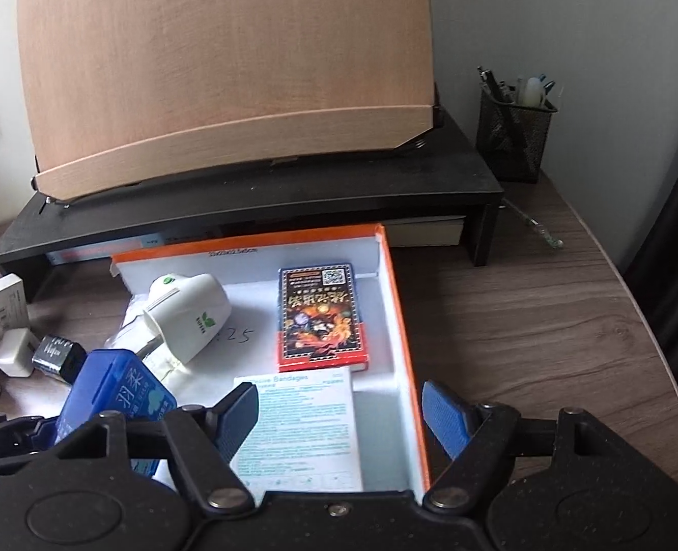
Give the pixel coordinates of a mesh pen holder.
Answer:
[514, 139]

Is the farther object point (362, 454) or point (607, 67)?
point (607, 67)

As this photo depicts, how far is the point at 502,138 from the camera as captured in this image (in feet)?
1.229

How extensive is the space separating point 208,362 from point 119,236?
0.419 ft

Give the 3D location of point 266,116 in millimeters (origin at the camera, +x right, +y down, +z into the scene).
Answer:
(-56, -124, 274)

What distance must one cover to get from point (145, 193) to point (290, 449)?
24.3cm

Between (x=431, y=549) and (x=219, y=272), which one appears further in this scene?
(x=219, y=272)

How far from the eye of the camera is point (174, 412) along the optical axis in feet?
0.291

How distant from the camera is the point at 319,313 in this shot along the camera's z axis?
25.7 centimetres

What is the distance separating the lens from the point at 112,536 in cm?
3.9

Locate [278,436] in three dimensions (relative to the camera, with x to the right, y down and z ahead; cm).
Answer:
(-3.2, 8.4, 18.5)

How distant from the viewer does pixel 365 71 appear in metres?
0.268

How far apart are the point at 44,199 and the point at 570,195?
0.713 metres

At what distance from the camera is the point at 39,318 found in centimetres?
30.4

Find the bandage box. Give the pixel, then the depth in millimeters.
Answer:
(300, 429), 188 millimeters

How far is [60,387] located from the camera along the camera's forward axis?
0.809 feet

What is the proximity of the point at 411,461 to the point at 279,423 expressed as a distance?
7.4 centimetres

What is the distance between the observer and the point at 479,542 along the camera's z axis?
0.043 m

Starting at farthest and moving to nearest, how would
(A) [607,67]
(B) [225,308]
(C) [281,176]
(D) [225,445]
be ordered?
(A) [607,67] > (C) [281,176] > (B) [225,308] > (D) [225,445]
